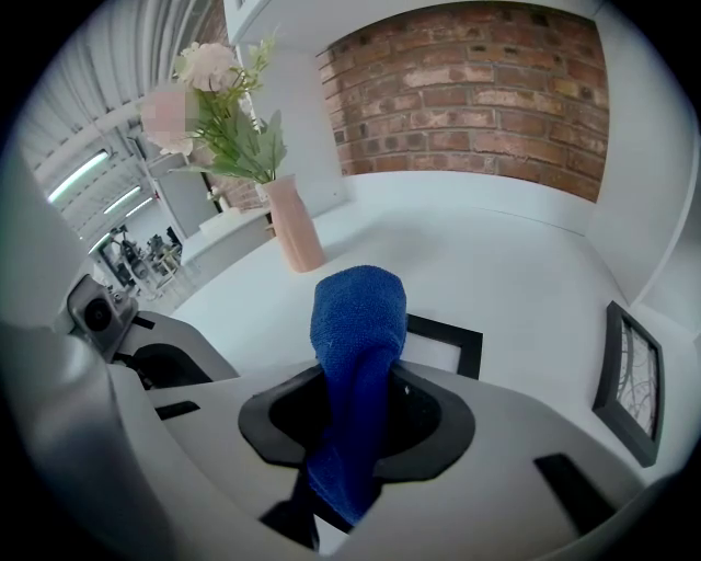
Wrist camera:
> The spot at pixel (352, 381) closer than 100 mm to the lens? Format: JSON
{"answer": true}
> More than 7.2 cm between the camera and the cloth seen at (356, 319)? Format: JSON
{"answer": true}
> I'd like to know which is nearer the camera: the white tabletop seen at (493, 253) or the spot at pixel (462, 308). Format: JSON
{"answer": "spot at pixel (462, 308)"}
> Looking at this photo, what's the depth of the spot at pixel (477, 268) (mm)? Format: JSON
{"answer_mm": 178}
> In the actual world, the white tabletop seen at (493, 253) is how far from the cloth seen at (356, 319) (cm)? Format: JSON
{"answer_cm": 22.4}
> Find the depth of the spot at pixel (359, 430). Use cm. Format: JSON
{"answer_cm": 7.4}
